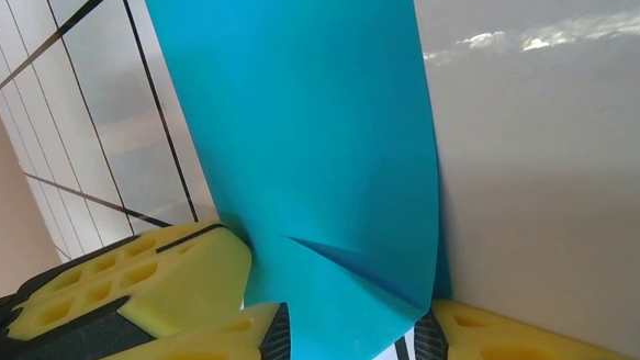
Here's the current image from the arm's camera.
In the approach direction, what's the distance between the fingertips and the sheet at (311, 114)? 25 mm.
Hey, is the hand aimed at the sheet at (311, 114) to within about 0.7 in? No.
